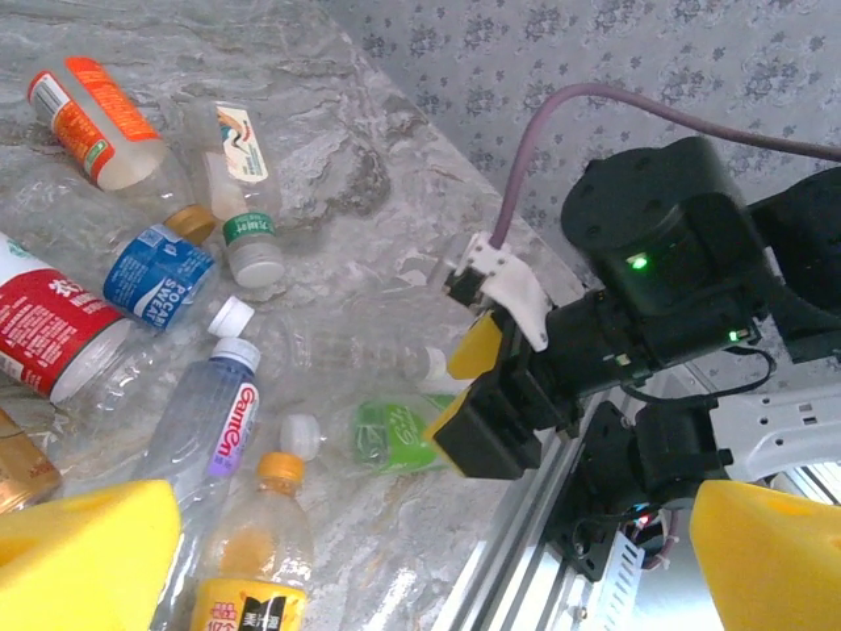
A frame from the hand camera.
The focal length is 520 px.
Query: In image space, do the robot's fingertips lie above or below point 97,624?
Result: above
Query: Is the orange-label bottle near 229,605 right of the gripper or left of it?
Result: left
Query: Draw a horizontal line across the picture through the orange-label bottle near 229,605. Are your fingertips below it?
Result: no
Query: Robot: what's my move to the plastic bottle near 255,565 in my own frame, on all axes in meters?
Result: left 0.098, down 0.177 and forward 0.128
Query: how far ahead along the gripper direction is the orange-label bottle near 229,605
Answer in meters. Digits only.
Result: 0.109
